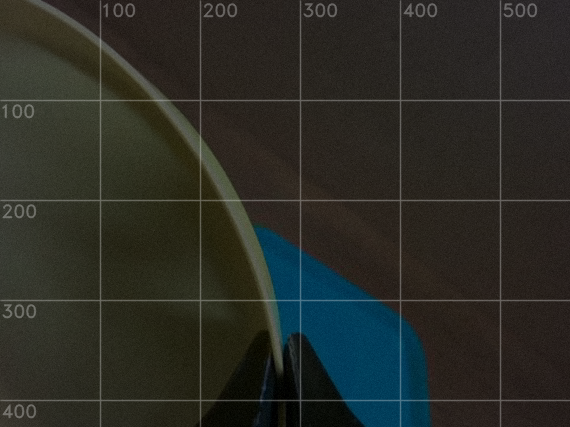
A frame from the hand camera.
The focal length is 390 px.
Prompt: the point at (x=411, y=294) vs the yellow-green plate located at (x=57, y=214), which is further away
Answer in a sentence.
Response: Given the point at (x=411, y=294) and the yellow-green plate located at (x=57, y=214), the farther one from the lens is the point at (x=411, y=294).

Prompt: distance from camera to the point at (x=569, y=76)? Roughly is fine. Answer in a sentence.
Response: From where the picture was taken, the point at (x=569, y=76) is about 478 millimetres away.

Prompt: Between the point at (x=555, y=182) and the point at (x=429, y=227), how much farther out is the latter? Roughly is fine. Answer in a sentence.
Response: The point at (x=429, y=227) sits deeper in the scene than the point at (x=555, y=182), by 87 millimetres.

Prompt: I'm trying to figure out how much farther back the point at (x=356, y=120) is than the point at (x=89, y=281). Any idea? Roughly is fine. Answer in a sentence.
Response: Behind the point at (x=89, y=281), at a greater camera distance, sits the point at (x=356, y=120), by 439 millimetres.

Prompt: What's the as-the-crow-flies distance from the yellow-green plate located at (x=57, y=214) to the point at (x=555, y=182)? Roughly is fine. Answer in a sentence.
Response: The actual distance between the yellow-green plate located at (x=57, y=214) and the point at (x=555, y=182) is close to 645 millimetres.

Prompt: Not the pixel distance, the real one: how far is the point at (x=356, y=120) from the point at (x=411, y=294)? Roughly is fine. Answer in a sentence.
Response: The point at (x=411, y=294) lies at a distance from the point at (x=356, y=120) of about 282 millimetres.

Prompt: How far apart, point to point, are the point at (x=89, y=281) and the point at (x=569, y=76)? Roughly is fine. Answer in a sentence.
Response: As the crow flies, the point at (x=89, y=281) to the point at (x=569, y=76) is 580 millimetres.

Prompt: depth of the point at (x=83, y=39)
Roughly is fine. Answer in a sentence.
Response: Relative to the camera, the point at (x=83, y=39) sits at a depth of 91 millimetres.

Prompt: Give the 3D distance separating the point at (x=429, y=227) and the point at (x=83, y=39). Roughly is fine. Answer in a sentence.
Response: The real-world distance between the point at (x=429, y=227) and the point at (x=83, y=39) is approximately 633 millimetres.

